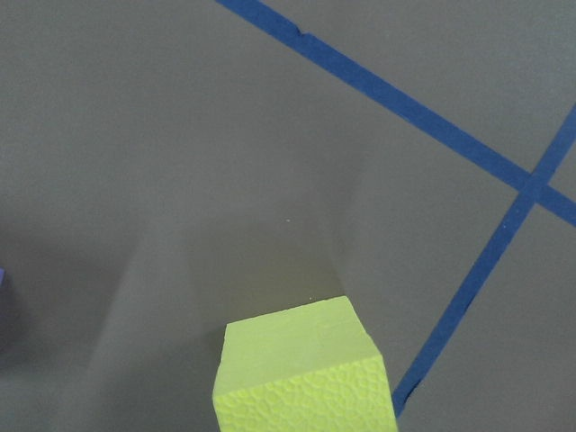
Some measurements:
**Question:** Quick one: depth of the point at (530, 193)? Answer in centimetres. No need to be exact. Return JSON.
**Answer:** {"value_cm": 20}

**Question:** Check if the point at (450, 405) is closer to camera than the point at (300, 19). Return JSON.
**Answer:** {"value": false}

**Question:** Report the point-to-point distance between the point at (68, 258) and the point at (450, 405). Answer in centimetres. No need to be exact. Return JSON.
**Answer:** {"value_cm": 20}

**Question:** What is the depth value of the point at (320, 236)? Answer in centimetres. No need to be exact. Return JSON.
**Answer:** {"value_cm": 20}

**Question:** How far is the point at (68, 258) from me, looking through this camera? Answer in centimetres. No need to be exact. Return JSON.
**Answer:** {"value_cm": 19}

**Question:** From this vantage point, how far off is the point at (418, 161)? Answer in centimetres. No need to be exact. Return JSON.
**Answer:** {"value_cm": 20}

